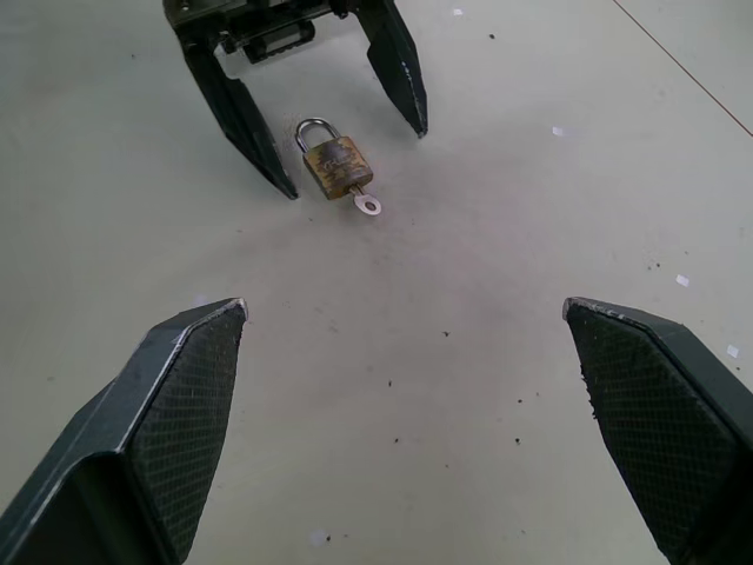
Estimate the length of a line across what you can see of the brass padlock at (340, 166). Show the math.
Actual size ≈ 2.4 cm
Edges: (317, 181), (360, 154)
Size in the image = √((360 - 317)² + (181 - 154)²) = 51 px
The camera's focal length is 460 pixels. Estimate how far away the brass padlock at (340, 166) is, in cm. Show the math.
Distance from the camera = focal length · actual size / size in the image = 460 · 2.4 / 51 = 21.6 cm
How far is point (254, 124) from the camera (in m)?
0.20
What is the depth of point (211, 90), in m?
0.20
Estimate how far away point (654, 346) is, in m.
0.07
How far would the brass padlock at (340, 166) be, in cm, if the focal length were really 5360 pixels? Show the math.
Distance from the camera = focal length · actual size / size in the image = 5360 · 2.4 / 51 = 252.2 cm
